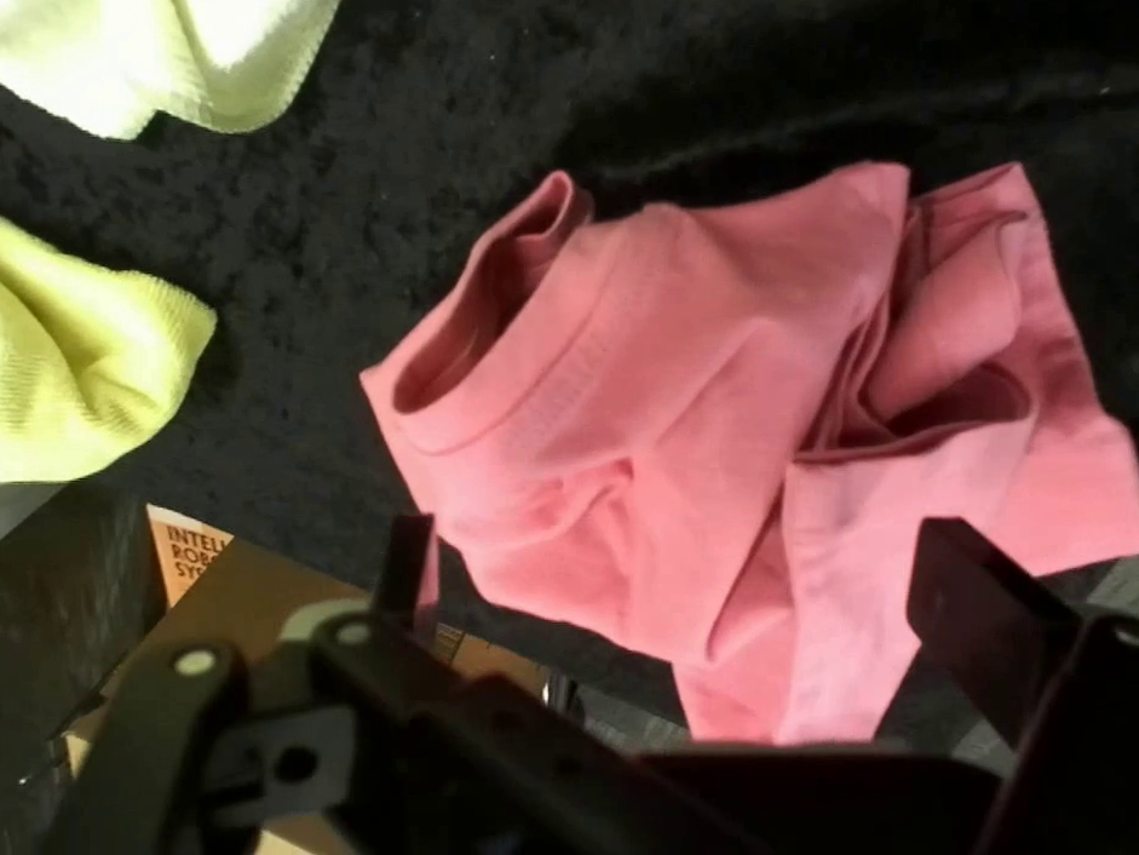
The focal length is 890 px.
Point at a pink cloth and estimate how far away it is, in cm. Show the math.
Position in the image: (610, 463)
Edges: (491, 600), (1045, 235)
Size in the image = √((1045 − 491)² + (600 − 235)²) = 663 px
Actual size ≈ 16.2 cm
Distance = focal length × actual size / size in the image = 890 × 16.2 / 663 = 21.7 cm
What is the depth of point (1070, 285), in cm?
21.5
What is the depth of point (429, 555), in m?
0.139
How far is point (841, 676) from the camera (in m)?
0.246
